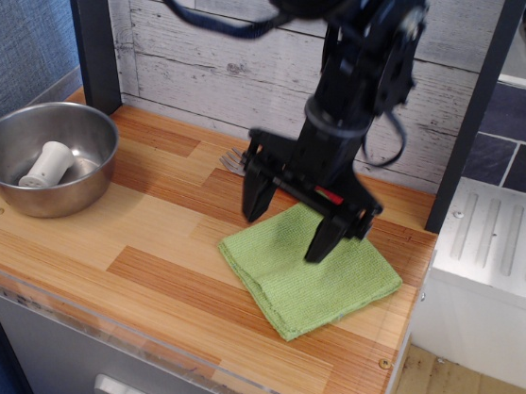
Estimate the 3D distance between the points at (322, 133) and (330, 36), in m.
0.06
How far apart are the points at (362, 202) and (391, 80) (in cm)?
8.2
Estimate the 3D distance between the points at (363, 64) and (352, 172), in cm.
8.2
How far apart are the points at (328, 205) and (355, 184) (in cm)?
2.3
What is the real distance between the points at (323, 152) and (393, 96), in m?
0.05
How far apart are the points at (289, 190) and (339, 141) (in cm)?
6.4
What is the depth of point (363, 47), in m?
0.34
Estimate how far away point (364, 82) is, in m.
0.31
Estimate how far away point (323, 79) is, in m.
0.33
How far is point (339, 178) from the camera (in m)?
0.38
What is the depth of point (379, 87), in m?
0.31
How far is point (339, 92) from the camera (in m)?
0.33
